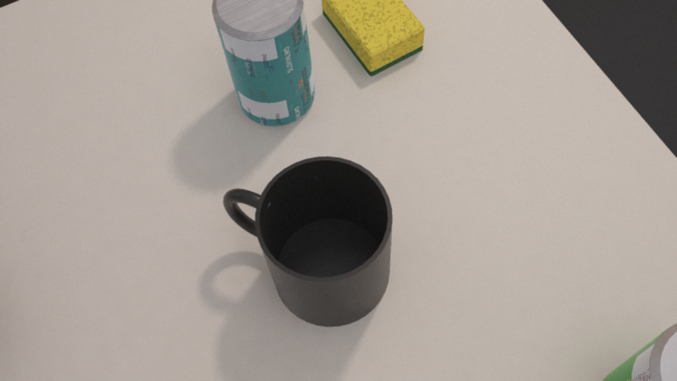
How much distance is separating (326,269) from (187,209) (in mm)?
125

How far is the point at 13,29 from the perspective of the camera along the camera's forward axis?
0.672 metres

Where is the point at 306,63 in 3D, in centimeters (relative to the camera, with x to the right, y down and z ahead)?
(-2.5, -9.9, 56.3)

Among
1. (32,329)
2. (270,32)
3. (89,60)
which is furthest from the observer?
(89,60)

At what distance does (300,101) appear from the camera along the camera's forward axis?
0.591 meters

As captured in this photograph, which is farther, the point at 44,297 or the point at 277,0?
the point at 44,297

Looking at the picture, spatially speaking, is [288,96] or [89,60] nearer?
[288,96]

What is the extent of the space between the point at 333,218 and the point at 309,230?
0.021 m

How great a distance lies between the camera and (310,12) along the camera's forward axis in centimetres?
66.6

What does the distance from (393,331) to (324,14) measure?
0.978 ft

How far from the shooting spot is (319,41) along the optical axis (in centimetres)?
65.0

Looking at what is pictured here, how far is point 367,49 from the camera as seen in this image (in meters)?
0.606

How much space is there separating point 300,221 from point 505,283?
16.1 cm

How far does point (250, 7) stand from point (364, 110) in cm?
14.6

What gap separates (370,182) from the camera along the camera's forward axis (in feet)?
1.580

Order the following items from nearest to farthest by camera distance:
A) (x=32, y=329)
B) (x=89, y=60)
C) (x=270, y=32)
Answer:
1. (x=270, y=32)
2. (x=32, y=329)
3. (x=89, y=60)

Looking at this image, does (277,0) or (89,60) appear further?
(89,60)

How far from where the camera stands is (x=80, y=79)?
64.3cm

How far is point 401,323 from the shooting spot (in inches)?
20.91

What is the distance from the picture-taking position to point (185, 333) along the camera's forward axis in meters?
0.535

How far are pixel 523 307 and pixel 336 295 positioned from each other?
0.151m

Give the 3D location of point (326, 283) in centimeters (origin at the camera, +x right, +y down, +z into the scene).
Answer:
(-0.8, 5.8, 44.8)

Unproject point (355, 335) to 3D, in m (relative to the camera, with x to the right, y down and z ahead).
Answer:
(0.012, 0.106, 0.529)
